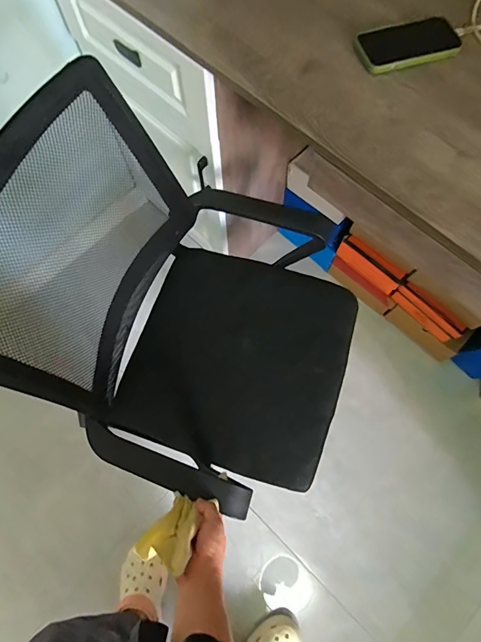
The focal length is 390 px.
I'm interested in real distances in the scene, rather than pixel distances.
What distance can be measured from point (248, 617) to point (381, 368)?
2.632ft

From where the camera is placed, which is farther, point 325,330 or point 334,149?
point 325,330

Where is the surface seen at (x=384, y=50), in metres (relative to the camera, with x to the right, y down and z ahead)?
(0.215, -0.405, 0.584)

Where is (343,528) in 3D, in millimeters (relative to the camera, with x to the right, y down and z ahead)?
(287, 579, 1091)

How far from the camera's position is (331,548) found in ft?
3.561

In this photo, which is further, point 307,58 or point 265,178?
point 265,178

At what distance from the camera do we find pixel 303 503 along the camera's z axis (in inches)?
43.20

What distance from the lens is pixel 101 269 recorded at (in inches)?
25.56

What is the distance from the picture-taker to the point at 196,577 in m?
0.472

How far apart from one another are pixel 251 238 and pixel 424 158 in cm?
78.8

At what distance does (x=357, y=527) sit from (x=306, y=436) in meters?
0.496

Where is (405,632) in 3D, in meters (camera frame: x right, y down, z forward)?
(0.432, 0.818, 1.025)

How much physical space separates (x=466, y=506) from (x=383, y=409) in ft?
1.074

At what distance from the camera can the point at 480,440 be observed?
1139mm

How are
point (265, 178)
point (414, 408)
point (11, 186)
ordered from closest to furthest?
point (11, 186)
point (265, 178)
point (414, 408)

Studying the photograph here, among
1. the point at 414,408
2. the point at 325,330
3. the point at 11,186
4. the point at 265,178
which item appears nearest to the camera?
the point at 11,186

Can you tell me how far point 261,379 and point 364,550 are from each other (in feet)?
2.104

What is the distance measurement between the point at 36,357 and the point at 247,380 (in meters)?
0.431

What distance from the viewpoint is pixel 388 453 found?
3.837ft

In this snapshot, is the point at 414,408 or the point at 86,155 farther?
the point at 414,408

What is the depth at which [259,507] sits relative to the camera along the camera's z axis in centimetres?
107.0

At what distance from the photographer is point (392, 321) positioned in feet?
4.199

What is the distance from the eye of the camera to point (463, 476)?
111.2cm
